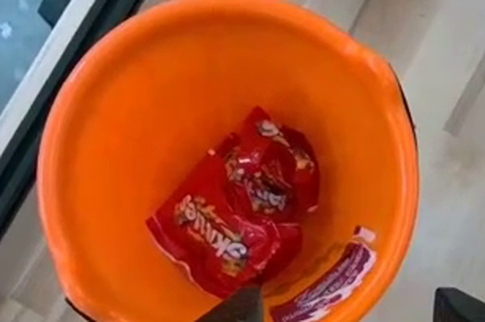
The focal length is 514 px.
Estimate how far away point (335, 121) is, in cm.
28.3
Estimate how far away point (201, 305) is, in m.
0.281
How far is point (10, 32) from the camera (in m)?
1.138
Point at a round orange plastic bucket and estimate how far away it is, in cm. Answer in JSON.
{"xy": [113, 105], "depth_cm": 24.1}
